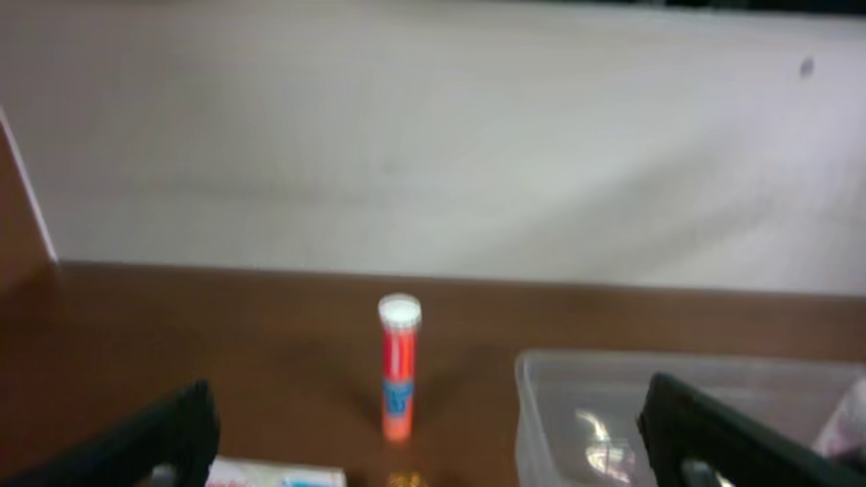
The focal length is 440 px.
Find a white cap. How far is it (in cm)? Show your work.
Position in the image: (398, 305)
Edges: (379, 311), (420, 311)
Span in pixels = 420 − 379 = 41 px
Actual span ≈ 3.2 cm
Distance from the camera = focal length × actual span ÷ span in pixels = 440 × 3.2 ÷ 41 = 34.3 cm
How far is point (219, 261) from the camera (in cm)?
66.8
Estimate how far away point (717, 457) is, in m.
0.07
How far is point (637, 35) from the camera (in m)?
0.55
